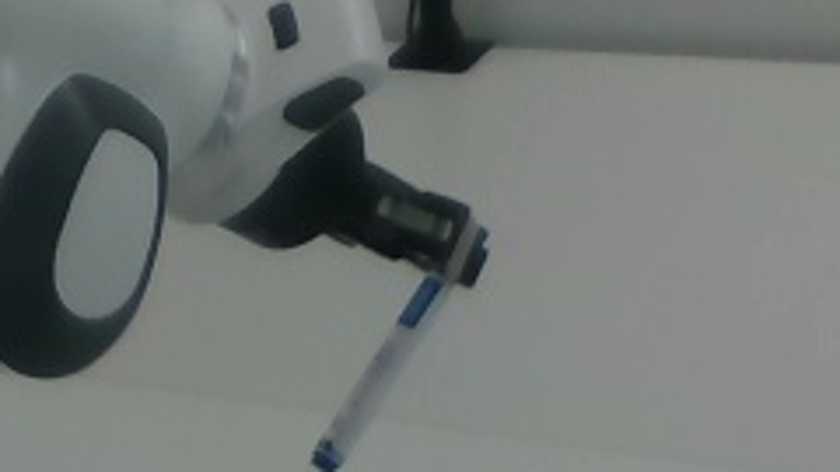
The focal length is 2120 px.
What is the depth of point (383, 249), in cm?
96.1
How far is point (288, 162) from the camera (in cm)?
88.4
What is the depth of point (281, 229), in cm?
90.9
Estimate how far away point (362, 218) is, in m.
0.923
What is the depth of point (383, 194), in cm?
92.5
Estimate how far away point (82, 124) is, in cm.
77.3
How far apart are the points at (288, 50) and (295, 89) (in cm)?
1.7
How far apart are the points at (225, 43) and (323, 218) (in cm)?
10.5
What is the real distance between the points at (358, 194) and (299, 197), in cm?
3.2
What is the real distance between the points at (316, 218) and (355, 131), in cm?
4.1
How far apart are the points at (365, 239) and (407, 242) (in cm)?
2.7
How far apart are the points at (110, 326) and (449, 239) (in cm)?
19.6
